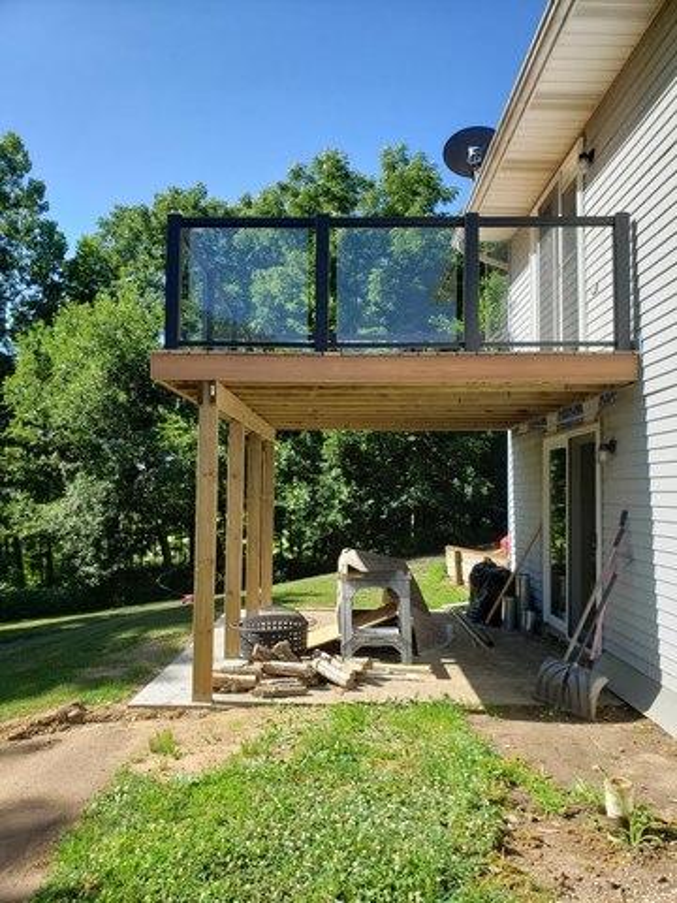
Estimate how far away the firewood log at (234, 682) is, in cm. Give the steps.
Endpoints: (212, 681), (256, 685)
Actual span ≈ 38.1 cm
Apparent span = √((256 − 212)² + (685 − 681)²) = 44 px
Focal length ≈ 760 px
Depth = focal length × actual span ÷ apparent span = 760 × 38.1 ÷ 44 = 658.1 cm
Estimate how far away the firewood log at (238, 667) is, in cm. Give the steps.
Endpoints: (214, 666), (257, 668)
Actual span ≈ 38.5 cm
Apparent span = √((257 − 214)² + (668 − 666)²) = 43 px
Depth = focal length × actual span ÷ apparent span = 760 × 38.5 ÷ 43 = 680.5 cm
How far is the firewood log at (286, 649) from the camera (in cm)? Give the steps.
Endpoints: (273, 657), (298, 657)
Actual span ≈ 24.1 cm
Apparent span = 298 − 273 = 25 px
Depth = focal length × actual span ÷ apparent span = 760 × 24.1 ÷ 25 = 732.6 cm
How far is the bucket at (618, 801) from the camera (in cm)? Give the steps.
Endpoints: (617, 777), (617, 821)
Actual span ≈ 21.6 cm
Apparent span = 821 − 777 = 44 px
Depth = focal length × actual span ÷ apparent span = 760 × 21.6 ÷ 44 = 373.1 cm
